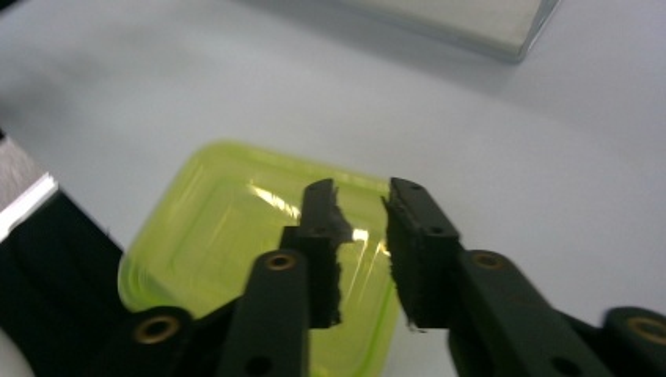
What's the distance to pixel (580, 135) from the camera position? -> 0.241 meters
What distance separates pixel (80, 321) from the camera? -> 0.245 meters
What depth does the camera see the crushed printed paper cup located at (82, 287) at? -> not in view
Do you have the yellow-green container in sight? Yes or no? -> yes
